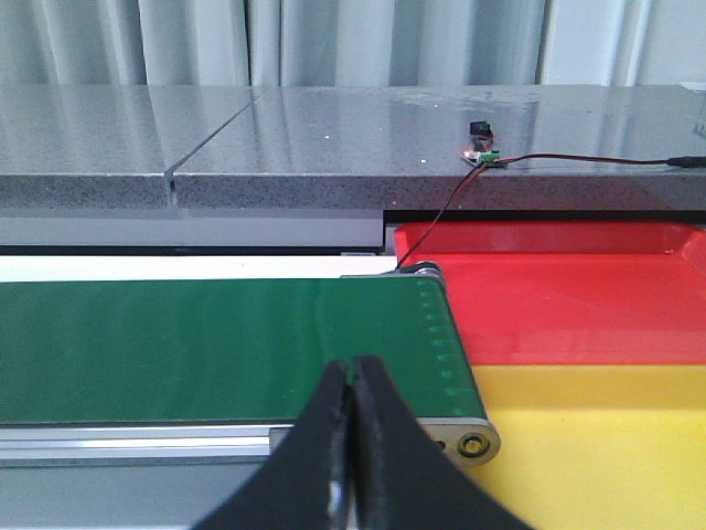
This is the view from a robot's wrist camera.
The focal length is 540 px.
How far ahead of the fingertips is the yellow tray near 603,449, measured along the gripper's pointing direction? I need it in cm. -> roughly 17.7 cm
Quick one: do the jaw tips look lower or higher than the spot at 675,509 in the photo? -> higher
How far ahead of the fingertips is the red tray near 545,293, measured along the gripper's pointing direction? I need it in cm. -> roughly 37.7 cm
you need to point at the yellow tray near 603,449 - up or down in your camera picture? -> down
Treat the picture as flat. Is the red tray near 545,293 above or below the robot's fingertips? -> above
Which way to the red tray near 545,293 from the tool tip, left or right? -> right
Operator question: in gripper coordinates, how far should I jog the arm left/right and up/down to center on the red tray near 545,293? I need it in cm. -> right: 18.1 cm and down: 14.8 cm
